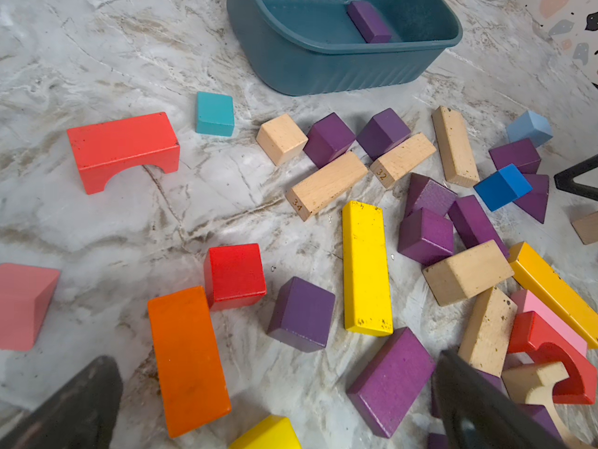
With a dark bar growing down from the image's top, would the light blue block at (213, 105) stay uncovered longer than the yellow bar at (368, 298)? Answer: no
Compared with the light blue block at (213, 105), does the yellow bar have more room between it and the photo's top edge? Answer: yes
From the camera's view, to catch the light blue block at (213, 105) before it topples sideways into the yellow bar, put the support on its left or right side? Answer: right
After swapping the positions of the yellow bar and the orange block at (187, 358) in an editor, which side of the orange block at (187, 358) is the yellow bar on, left or right? Answer: left
Does dragging the orange block at (187, 358) leftward take it away from the middle of the image? Answer: yes
Would the orange block at (187, 358) need a longer hook than the light blue block at (213, 105) to pull it in to the camera? Answer: no
